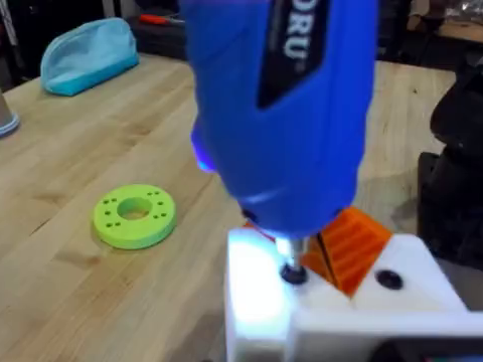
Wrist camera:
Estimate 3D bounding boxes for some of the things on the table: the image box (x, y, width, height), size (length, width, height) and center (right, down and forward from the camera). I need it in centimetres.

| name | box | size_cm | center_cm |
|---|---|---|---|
| green round disc | [93, 185, 83, 64] | [8.5, 7.9, 2.0] | [-11.5, 4.2, 39.0] |

